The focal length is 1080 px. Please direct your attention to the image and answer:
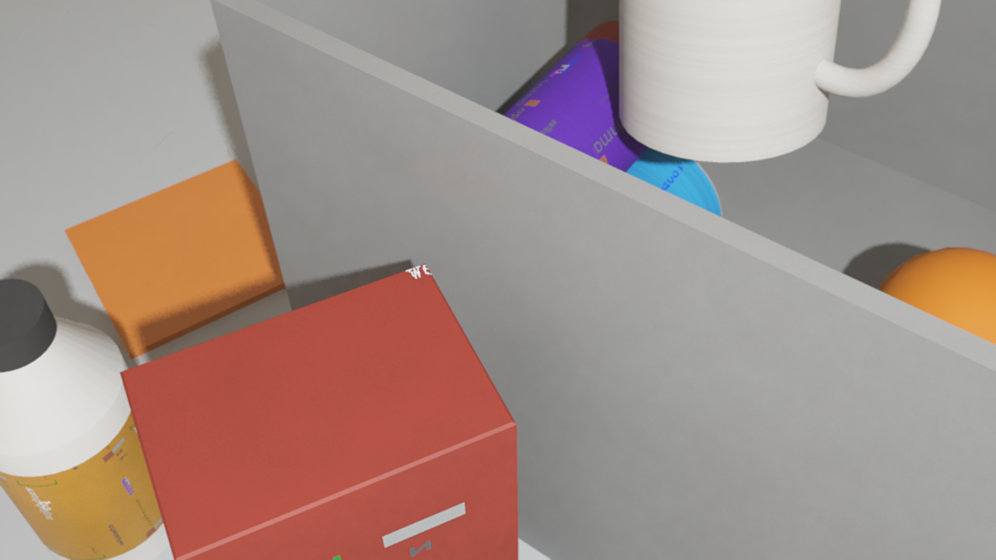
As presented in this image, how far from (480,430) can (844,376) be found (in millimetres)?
91

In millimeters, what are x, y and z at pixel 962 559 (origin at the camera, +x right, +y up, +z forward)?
(120, -72, 278)

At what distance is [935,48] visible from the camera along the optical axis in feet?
1.708

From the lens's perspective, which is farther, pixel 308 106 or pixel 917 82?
pixel 917 82

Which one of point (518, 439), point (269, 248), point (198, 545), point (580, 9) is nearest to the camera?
point (198, 545)

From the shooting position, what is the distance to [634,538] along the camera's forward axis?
0.384 m

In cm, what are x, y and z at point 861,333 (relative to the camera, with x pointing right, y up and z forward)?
(8.3, -1.2, 24.8)

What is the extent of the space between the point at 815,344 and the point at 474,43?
0.782 feet

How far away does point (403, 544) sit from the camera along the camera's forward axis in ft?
0.981

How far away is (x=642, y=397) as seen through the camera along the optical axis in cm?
32.1

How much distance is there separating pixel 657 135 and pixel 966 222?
0.242 meters

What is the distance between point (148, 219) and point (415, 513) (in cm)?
33.4

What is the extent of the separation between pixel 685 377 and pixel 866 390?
0.183 ft

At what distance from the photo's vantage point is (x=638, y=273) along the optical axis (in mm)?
284

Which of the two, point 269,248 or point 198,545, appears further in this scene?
point 269,248

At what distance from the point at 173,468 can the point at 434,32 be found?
215mm

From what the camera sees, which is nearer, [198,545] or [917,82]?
[198,545]

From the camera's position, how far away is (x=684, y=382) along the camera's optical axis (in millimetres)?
303

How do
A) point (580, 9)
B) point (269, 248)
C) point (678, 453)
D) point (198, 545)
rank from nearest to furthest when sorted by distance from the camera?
point (198, 545) < point (678, 453) < point (580, 9) < point (269, 248)

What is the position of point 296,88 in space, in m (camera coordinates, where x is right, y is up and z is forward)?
(-0.061, 0.058, 0.328)

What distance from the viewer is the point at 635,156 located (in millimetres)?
451

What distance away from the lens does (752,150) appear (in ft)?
1.269

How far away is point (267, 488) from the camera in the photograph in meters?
0.268
